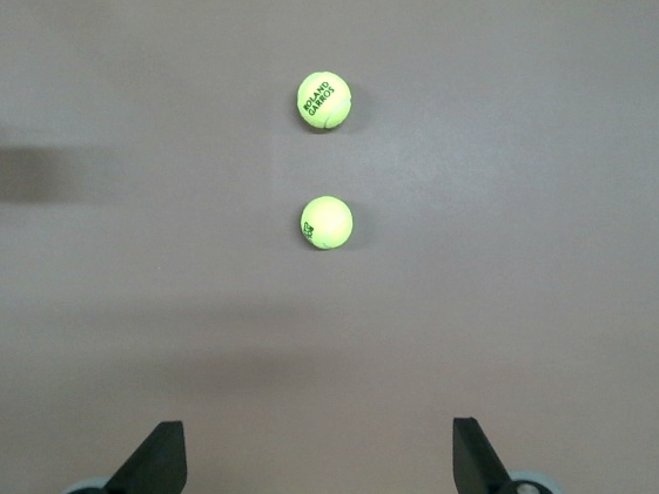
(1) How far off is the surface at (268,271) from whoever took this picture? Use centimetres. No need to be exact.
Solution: 63 centimetres
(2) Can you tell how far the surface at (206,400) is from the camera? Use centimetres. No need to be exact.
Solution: 64 centimetres
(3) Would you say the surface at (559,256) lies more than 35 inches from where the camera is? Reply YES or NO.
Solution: NO
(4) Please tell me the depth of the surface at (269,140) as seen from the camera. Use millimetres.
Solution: 624 millimetres
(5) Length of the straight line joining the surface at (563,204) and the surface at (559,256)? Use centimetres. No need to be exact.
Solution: 7 centimetres
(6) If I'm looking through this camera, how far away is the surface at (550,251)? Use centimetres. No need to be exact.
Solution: 63 centimetres
